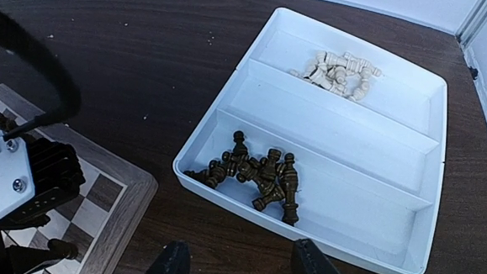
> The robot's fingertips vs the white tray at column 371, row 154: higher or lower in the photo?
lower
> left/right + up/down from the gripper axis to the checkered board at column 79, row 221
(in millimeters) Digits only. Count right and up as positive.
[-154, -113]
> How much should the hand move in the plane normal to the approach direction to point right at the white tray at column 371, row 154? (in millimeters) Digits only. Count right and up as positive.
[157, -93]
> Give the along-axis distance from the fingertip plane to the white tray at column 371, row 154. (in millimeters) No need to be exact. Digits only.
195
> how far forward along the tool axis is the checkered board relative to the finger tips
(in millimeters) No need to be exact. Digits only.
103
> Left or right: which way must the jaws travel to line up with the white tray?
right
